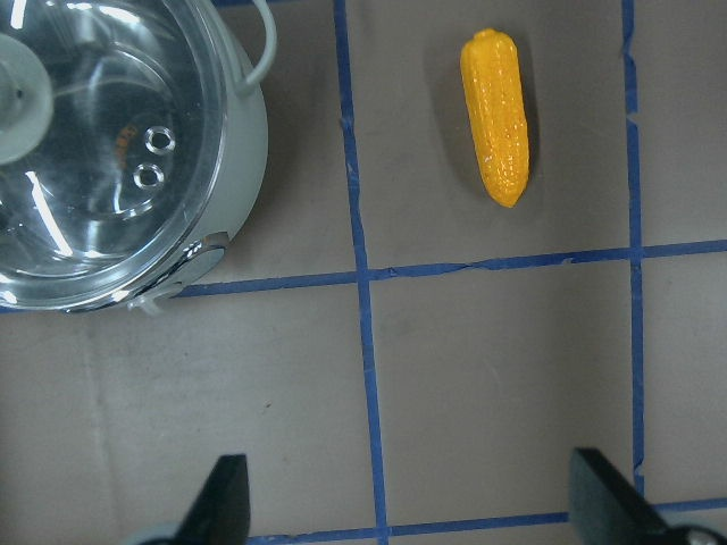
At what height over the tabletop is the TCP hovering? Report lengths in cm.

30.1 cm

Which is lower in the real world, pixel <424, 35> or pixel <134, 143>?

pixel <424, 35>

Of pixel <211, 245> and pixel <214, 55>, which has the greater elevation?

pixel <214, 55>

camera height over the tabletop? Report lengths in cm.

45.2 cm

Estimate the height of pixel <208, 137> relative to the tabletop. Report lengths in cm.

13.0 cm

